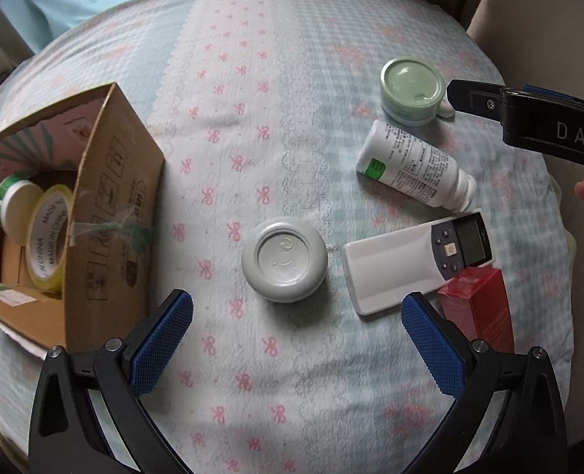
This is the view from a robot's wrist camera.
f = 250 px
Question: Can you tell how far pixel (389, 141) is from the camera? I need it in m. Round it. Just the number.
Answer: 0.18

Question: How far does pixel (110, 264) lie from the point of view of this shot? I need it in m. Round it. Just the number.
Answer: 0.13

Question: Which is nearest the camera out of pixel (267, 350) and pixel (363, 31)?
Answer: pixel (267, 350)

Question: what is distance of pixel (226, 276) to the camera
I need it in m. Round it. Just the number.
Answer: 0.19

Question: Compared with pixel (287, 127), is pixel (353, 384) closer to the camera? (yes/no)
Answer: Yes

